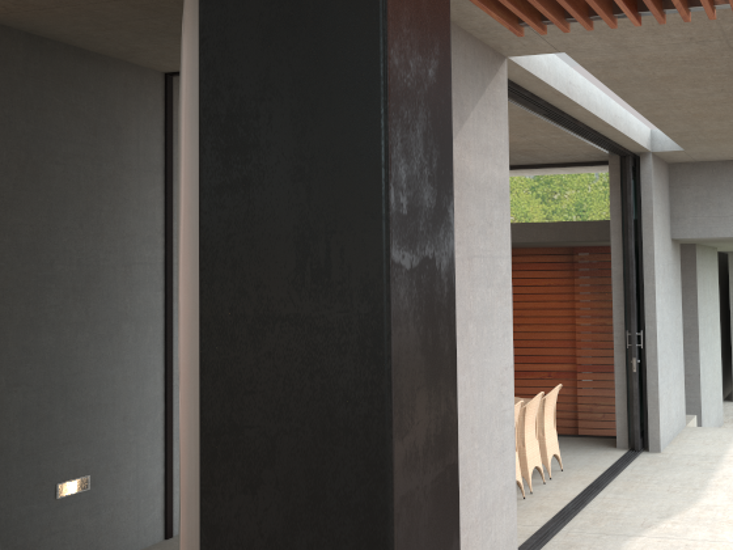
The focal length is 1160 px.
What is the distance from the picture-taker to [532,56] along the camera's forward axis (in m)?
7.58

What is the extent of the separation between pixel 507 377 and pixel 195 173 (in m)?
3.01

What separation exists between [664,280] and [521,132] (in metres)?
3.47

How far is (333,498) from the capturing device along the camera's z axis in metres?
0.67

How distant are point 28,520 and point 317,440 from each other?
19.4ft

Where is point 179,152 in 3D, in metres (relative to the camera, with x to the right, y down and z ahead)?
(-0.71, -0.47, 4.40)

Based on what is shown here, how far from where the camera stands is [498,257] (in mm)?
6726

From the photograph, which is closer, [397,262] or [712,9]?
[397,262]

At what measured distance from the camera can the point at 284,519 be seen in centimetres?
68

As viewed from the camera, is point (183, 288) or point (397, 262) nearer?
point (397, 262)

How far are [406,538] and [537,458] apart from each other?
10.1 metres

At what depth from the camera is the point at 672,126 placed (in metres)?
10.4

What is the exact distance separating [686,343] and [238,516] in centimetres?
1654

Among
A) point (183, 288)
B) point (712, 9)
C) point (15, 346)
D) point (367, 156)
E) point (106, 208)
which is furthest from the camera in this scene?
point (106, 208)

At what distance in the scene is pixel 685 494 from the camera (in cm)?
1024

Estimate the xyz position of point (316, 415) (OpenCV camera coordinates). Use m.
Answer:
(-0.03, 0.08, 0.67)

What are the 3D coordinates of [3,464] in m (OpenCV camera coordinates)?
(-1.84, 0.95, 6.00)

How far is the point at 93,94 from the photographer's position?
6.71 m

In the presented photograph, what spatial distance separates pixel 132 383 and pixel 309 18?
21.7 feet

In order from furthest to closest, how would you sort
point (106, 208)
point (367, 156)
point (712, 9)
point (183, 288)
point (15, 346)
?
point (106, 208), point (15, 346), point (712, 9), point (183, 288), point (367, 156)

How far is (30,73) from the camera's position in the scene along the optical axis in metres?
6.18

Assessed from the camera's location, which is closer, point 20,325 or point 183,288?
point 183,288

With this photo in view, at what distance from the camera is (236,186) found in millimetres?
690
